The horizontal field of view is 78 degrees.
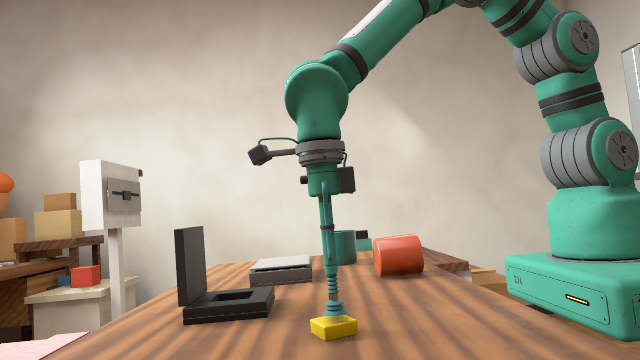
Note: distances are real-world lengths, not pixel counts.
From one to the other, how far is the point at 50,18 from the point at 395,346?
151.20 inches

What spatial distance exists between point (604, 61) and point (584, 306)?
313.1 cm

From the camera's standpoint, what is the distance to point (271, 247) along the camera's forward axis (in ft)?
10.18

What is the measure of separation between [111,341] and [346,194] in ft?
8.53

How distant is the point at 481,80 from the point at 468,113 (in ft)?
0.97

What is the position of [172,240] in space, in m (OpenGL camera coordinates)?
(-1.140, -0.468, -3.092)

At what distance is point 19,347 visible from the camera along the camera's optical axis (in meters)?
1.56

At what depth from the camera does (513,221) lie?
3.16 meters

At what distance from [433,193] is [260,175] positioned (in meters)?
1.37

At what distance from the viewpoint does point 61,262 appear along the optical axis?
2697mm

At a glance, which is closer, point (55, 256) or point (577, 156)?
point (577, 156)

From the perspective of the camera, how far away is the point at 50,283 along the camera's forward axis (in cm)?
261.3

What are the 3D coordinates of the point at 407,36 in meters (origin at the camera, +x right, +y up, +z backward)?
(0.713, 1.170, -3.260)

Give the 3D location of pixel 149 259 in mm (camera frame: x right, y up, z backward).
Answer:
(-1312, -612, -3077)

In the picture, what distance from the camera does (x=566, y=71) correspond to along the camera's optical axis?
0.68 m

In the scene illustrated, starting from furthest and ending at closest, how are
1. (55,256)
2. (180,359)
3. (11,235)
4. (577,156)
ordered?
(55,256), (11,235), (577,156), (180,359)

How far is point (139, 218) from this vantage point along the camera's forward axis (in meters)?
2.74

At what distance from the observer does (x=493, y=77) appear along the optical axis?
10.658ft

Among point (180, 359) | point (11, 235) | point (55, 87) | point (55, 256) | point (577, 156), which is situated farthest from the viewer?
point (55, 87)

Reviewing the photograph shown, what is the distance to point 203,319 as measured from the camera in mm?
662

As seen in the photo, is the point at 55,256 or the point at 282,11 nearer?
the point at 55,256

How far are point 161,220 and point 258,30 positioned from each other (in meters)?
1.70

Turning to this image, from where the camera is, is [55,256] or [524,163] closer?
[55,256]
